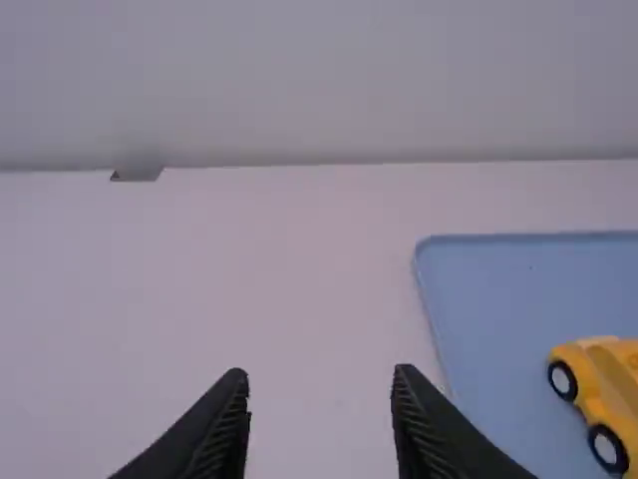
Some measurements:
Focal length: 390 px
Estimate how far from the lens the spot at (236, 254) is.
42.0cm
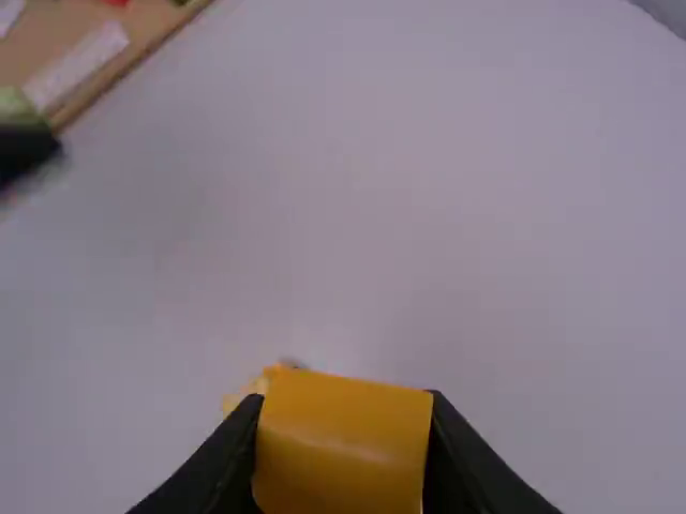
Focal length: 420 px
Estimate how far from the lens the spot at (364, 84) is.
32.3cm
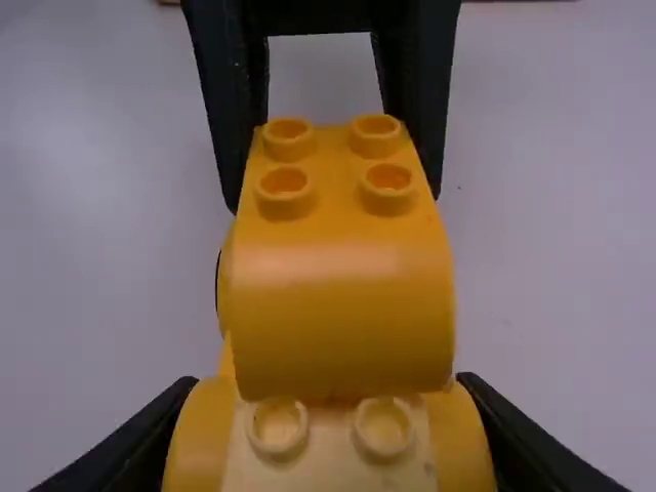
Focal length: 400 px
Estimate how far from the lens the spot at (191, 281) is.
13.3cm
